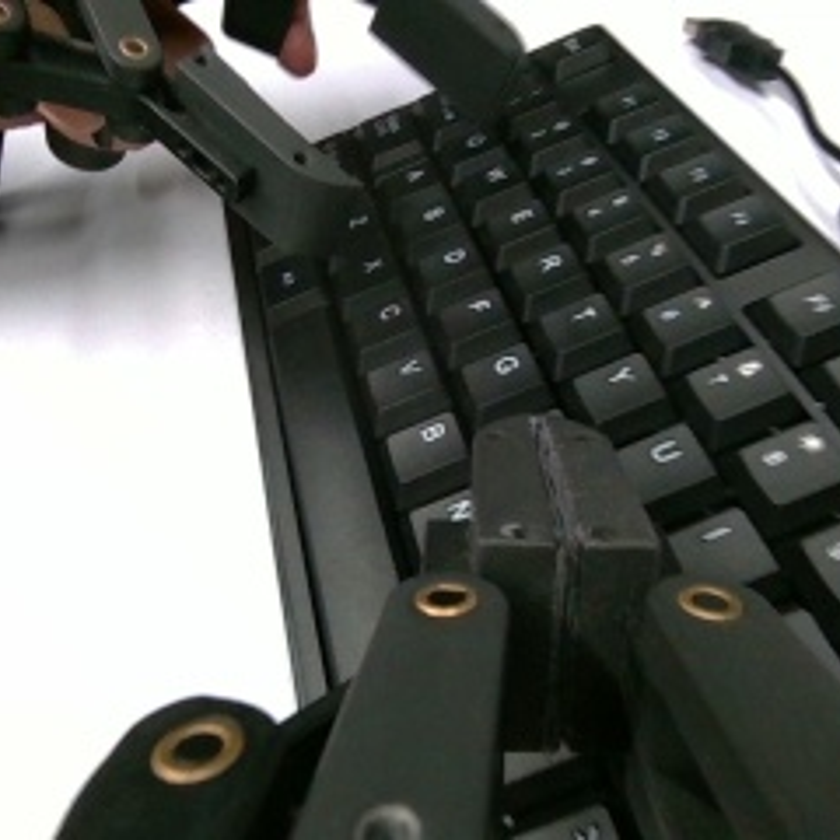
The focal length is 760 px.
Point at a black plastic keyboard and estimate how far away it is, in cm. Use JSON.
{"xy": [579, 271], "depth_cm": 16.8}
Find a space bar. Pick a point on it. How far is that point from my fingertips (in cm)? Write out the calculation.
Where the fingertips would meet: at (517, 465), depth ≈ 11.2 cm
Space bar: at (348, 551), depth ≈ 14.2 cm
Ahead = object depth - fingertip depth = 14.2 - 11.2 = 3.0 cm
Right of the fingertips ≈ -2.9 cm
Down from the fingertips ≈ 1.8 cm
Distance = √(ahead² + right² + down²) = √(3.0² + (-2.9)² + 1.8²) = 4.5 cm
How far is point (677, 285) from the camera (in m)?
0.16
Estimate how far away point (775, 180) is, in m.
0.20
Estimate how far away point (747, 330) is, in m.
0.15
